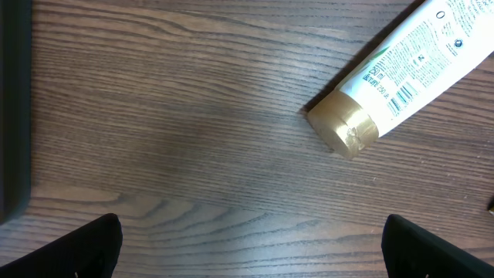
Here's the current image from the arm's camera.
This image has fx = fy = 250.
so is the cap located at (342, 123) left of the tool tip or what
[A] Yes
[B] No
B
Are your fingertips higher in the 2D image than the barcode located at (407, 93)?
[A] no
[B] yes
A
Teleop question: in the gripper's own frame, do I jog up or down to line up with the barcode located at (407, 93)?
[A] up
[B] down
A
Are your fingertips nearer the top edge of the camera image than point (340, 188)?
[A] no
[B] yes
A
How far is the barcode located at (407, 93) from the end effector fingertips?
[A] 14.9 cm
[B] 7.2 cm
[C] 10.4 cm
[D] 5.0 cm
A
